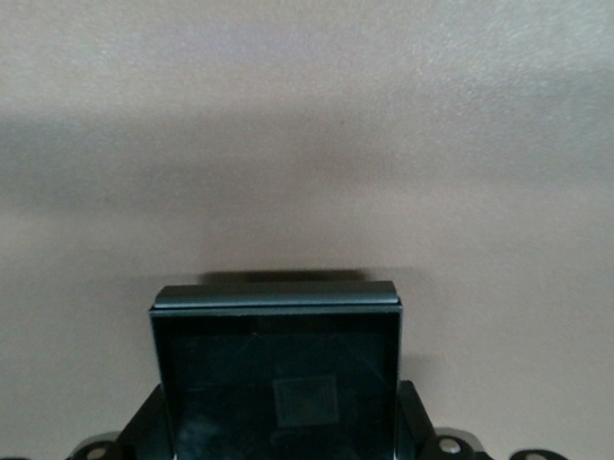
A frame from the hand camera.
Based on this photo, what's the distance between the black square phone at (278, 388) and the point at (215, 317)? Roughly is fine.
roughly 3 cm
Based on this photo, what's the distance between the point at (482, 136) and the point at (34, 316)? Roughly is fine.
roughly 16 cm
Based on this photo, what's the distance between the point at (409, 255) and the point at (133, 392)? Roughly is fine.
roughly 11 cm
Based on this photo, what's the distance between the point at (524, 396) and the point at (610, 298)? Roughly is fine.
roughly 5 cm
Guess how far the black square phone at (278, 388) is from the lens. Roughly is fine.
roughly 13 cm
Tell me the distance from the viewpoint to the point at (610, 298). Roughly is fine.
roughly 15 cm
